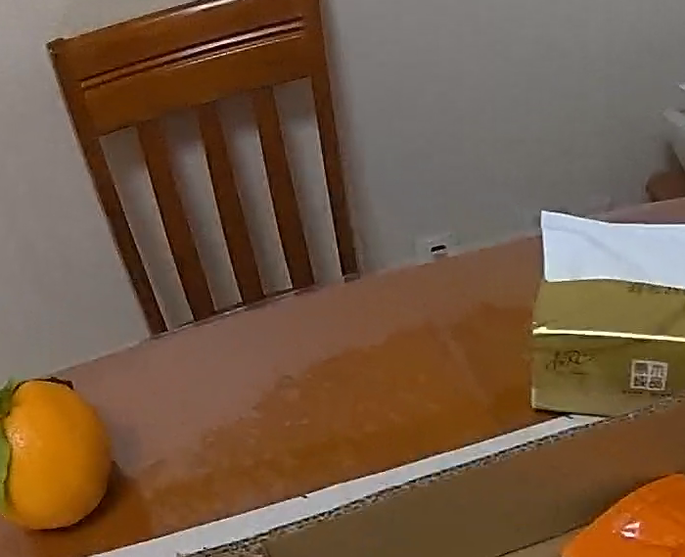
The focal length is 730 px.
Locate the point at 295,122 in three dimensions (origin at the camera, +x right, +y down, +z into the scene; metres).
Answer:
(-0.073, -0.233, 1.071)

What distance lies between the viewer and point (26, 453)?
0.342 m

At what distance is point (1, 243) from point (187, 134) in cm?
35.6

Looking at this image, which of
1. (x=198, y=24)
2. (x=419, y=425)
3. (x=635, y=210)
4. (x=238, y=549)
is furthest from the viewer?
(x=198, y=24)

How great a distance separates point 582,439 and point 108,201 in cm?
87.6

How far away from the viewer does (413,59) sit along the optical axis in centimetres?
111.5

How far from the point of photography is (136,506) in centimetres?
38.1

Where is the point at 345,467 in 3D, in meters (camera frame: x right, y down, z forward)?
(0.001, 0.101, 0.381)

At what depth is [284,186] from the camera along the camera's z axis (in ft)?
3.545

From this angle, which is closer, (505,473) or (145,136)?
(505,473)

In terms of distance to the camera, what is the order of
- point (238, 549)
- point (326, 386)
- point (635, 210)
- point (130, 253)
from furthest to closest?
point (130, 253), point (635, 210), point (326, 386), point (238, 549)

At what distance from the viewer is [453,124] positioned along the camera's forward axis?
1.185m

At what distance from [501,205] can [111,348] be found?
730 mm

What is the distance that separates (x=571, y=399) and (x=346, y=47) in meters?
0.835

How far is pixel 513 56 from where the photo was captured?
44.97 inches

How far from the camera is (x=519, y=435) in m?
0.378

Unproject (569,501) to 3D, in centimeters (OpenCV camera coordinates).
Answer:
(9.7, 9.5, 29.1)

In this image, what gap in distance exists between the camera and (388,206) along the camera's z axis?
1.232m

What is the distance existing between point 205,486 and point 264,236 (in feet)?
2.554

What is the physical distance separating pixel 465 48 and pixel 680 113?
0.413 m

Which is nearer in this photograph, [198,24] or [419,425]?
[419,425]

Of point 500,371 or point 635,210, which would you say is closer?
point 500,371

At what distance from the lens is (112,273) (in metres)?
1.174
